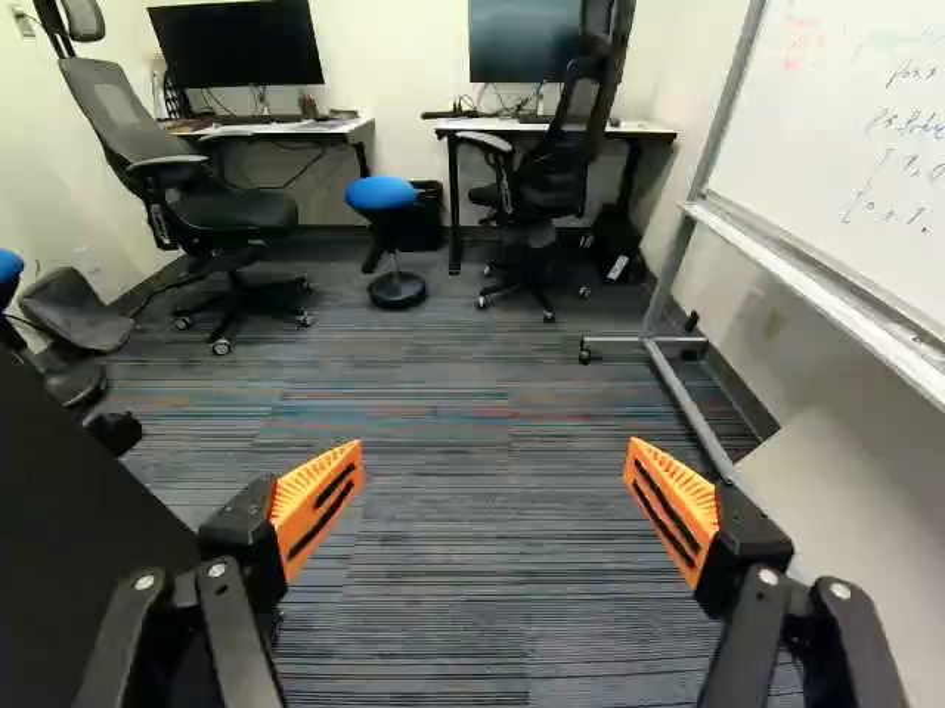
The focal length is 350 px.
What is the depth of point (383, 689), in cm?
72.9
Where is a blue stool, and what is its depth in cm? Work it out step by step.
Pixel: (381, 193)
Opposite edges: (378, 175), (393, 309)
Span in the image = sqrt((393 - 378)^2 + (309 - 175)^2) = 135 px
Actual span: about 62.6 cm
Distance = focal length * actual span / span in the image = 350 * 62.6 / 135 = 162.3 cm
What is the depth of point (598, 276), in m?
2.221
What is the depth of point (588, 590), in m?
0.876
